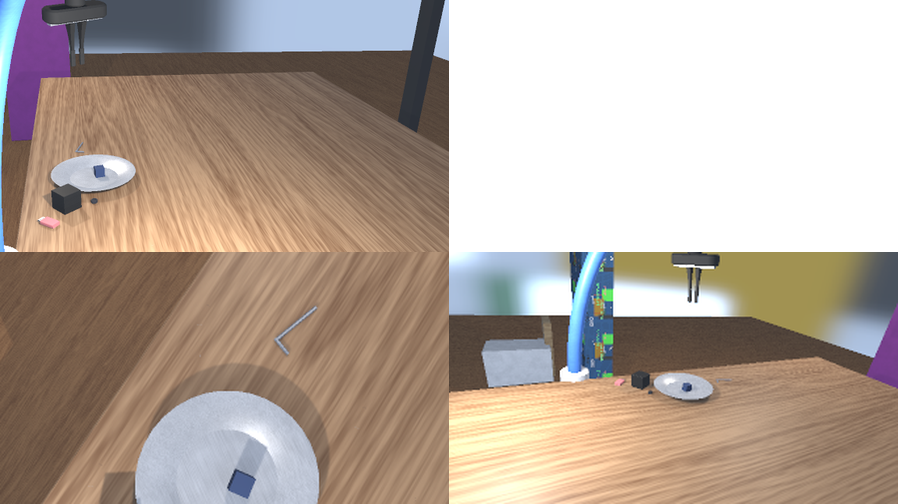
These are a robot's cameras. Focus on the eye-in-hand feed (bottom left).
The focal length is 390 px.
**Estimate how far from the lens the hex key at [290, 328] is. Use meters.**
About 0.443 m.

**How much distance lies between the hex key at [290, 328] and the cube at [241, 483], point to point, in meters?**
About 0.179 m.

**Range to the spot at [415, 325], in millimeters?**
About 457 mm.

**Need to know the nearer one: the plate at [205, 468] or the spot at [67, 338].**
The plate at [205, 468].

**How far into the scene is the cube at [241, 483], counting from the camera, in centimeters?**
About 40.0 cm.

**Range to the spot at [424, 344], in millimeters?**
About 455 mm.

